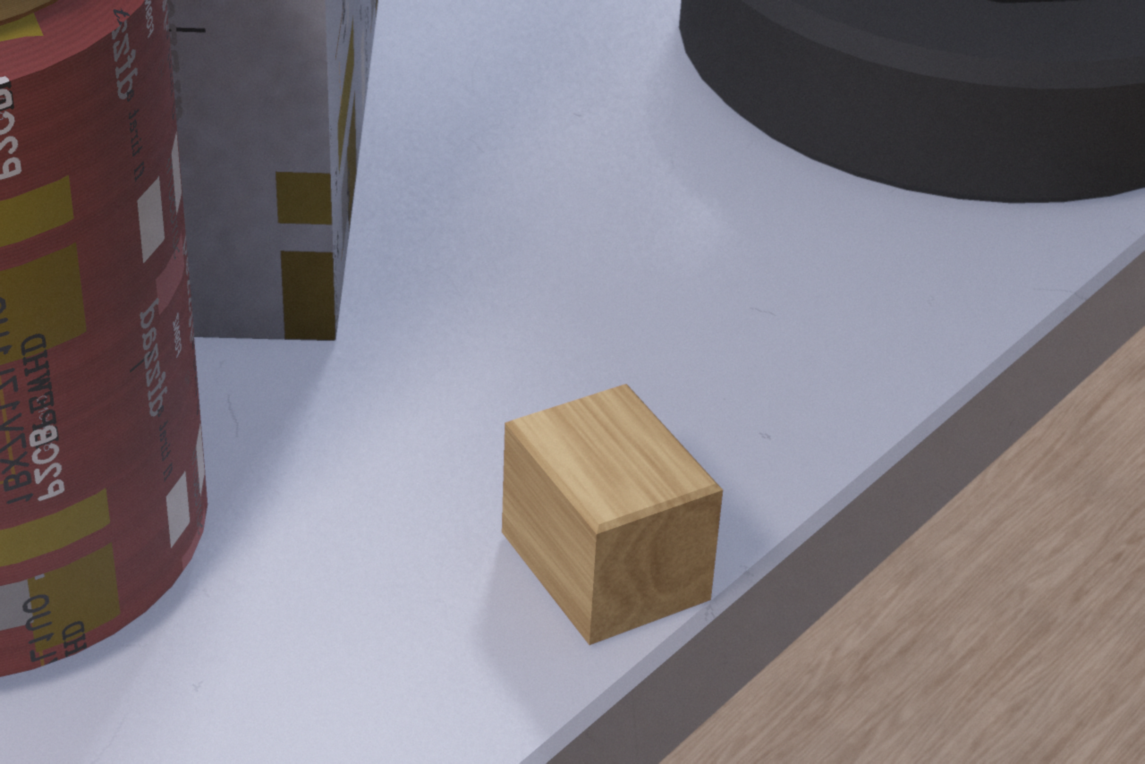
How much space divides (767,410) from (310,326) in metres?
0.09

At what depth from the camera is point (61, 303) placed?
0.31 m

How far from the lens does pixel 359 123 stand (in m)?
0.48

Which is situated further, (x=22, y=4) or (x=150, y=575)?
(x=150, y=575)

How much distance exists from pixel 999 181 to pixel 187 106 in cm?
17.6

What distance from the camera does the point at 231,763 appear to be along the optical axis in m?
0.34

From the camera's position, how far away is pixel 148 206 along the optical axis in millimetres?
322

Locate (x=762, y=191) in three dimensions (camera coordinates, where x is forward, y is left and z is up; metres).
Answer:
(0.476, -0.041, 0.041)

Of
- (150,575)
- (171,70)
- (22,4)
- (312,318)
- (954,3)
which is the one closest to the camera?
(22,4)

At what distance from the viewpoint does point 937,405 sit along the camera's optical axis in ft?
1.38

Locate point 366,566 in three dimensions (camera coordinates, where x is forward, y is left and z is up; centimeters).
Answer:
(37.9, 3.5, -3.2)

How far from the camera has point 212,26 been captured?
15.13 inches

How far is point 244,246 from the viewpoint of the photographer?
413 mm

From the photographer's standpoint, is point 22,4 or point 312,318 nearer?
point 22,4

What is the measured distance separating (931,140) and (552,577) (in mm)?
149

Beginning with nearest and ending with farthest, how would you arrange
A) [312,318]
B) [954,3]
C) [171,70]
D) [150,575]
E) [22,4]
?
[22,4], [171,70], [150,575], [312,318], [954,3]

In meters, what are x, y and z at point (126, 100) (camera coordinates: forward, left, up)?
(0.307, 0.062, 0.039)

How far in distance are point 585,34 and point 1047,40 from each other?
117mm

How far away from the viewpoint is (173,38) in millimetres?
386

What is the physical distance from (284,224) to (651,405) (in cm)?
7.7

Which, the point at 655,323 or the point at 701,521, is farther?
the point at 655,323

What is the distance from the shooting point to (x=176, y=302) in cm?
34.1

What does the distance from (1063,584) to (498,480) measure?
1.40 meters
